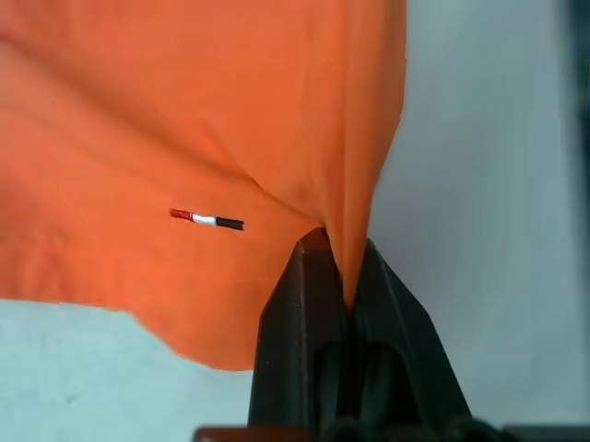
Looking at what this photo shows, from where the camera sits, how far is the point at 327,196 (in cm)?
8.3

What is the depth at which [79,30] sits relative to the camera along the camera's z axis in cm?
14.6

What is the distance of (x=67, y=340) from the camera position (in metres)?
0.156

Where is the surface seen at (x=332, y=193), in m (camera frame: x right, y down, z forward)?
(0.009, -0.006, 0.081)

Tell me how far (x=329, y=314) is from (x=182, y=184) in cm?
8.0

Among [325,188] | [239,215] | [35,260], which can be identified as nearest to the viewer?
[325,188]

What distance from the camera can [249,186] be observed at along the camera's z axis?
112 millimetres

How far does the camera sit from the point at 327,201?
0.271 ft

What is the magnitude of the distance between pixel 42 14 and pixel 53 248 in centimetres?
9.9

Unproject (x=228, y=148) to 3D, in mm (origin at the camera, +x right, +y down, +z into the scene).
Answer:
(-20, -23, 117)

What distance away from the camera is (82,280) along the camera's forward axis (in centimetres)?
14.3

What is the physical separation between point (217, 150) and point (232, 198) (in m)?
0.018

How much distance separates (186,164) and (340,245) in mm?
71

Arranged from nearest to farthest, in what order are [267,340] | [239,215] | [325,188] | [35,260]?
[267,340], [325,188], [239,215], [35,260]

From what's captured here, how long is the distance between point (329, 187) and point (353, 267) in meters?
0.021

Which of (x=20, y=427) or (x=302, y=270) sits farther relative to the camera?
(x=20, y=427)

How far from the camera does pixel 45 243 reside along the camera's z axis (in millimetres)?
147

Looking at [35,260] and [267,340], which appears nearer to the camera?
[267,340]

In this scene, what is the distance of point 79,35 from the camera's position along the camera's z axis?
5.76 inches

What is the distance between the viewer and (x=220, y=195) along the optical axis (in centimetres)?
11.7

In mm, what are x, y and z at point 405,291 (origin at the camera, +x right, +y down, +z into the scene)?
(21, 14, 68)

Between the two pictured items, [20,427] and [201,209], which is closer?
[201,209]

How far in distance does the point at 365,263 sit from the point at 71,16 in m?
0.159
